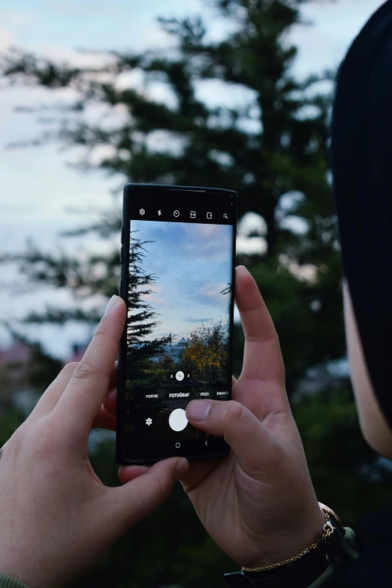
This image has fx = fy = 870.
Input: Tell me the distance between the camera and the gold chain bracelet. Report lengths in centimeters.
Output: 48.8
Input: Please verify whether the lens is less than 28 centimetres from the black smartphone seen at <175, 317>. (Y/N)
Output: N
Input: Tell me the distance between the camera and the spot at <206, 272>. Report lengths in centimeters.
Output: 51.5
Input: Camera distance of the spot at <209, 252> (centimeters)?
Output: 51.6
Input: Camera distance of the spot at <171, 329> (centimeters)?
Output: 50.6
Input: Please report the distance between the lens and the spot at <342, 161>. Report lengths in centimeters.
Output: 36.2
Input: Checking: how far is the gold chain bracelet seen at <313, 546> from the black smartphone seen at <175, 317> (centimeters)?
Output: 15.1
